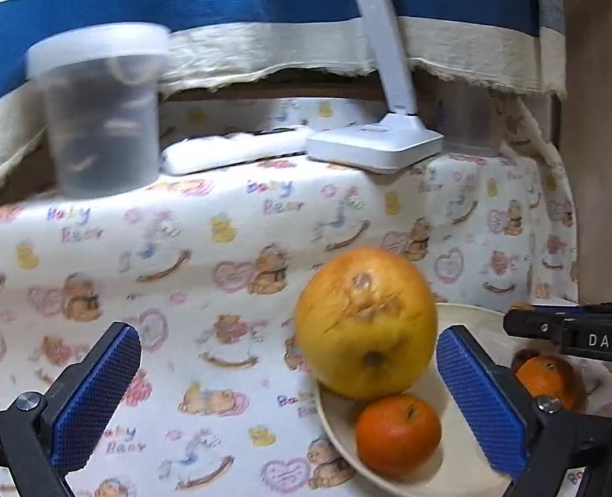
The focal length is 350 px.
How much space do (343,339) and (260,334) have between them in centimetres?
9.6

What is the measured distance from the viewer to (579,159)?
1.035ft

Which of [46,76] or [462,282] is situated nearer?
[46,76]

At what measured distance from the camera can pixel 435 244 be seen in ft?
0.992

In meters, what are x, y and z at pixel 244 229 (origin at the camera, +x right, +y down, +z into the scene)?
(-0.040, -0.012, 0.227)

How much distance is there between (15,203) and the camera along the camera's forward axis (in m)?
0.177

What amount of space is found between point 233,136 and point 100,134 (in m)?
0.114

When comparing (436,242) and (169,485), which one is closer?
(169,485)

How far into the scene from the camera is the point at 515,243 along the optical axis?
12.77 inches

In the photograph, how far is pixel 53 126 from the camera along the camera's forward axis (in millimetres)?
173

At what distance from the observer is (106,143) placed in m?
0.187

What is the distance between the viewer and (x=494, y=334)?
27.0 centimetres

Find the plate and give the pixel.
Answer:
[410, 483]

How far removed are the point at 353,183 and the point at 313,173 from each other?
0.030m

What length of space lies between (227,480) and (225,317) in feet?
0.373

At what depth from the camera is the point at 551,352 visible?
221 mm

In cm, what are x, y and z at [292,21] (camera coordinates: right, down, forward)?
(-1.0, -21.6, 28.8)
